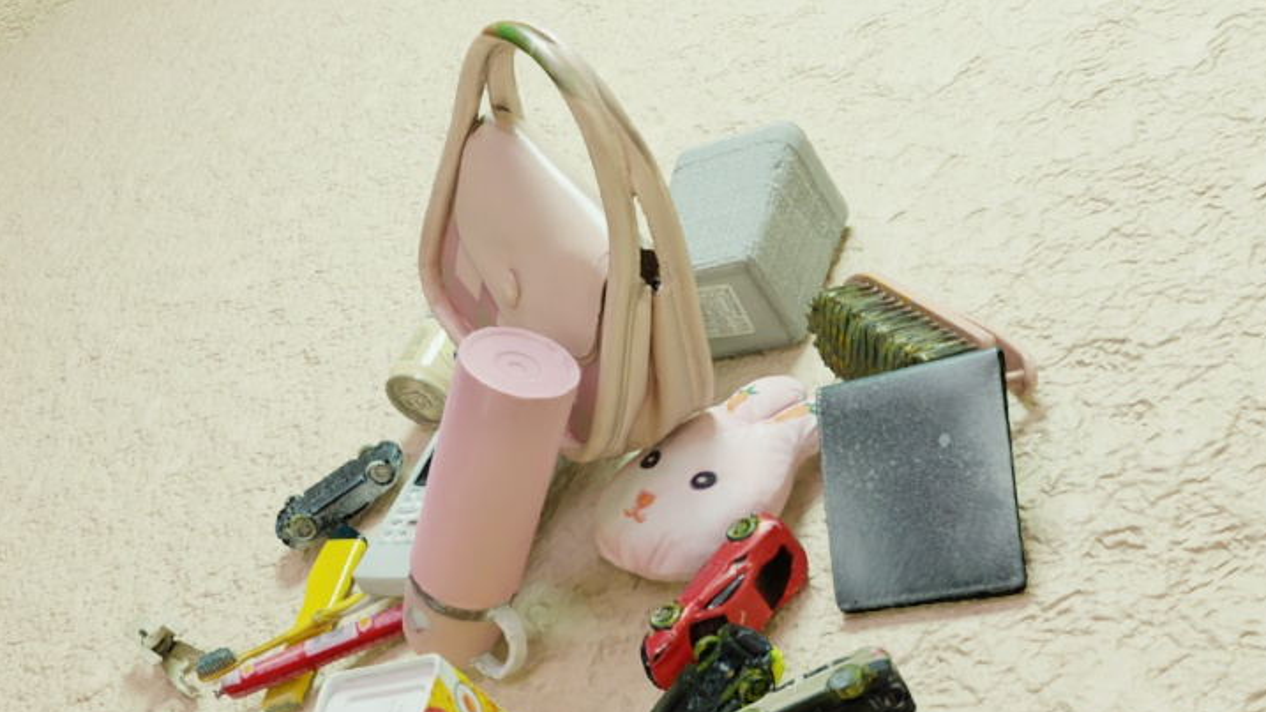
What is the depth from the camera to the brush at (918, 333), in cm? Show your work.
Edges: (813, 344), (1035, 364)
Actual size across the line of sight ≈ 12.1 cm
Size in the image = √((1035 − 813)² + (364 − 344)²) = 223 px
Focal length ≈ 1620 px
Distance from the camera = focal length × actual size / size in the image = 1620 × 12.1 / 223 = 87.9 cm
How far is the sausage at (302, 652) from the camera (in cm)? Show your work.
Edges: (218, 690), (402, 617)
Actual size across the line of sight ≈ 12.3 cm
Size in the image = √((402 − 218)² + (690 − 617)²) = 198 px
Distance from the camera = focal length × actual size / size in the image = 1620 × 12.3 / 198 = 100.6 cm
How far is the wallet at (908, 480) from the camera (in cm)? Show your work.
Edges: (906, 367), (933, 604)
Actual size across the line of sight ≈ 11.7 cm
Size in the image = √((933 − 906)² + (604 − 367)²) = 239 px
Distance from the camera = focal length × actual size / size in the image = 1620 × 11.7 / 239 = 79.3 cm
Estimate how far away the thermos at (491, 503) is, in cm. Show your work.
Edges: (522, 328), (455, 666)
Actual size across the line of sight ≈ 18.9 cm
Size in the image = √((522 − 455)² + (666 − 328)²) = 345 px
Distance from the camera = focal length × actual size / size in the image = 1620 × 18.9 / 345 = 88.7 cm
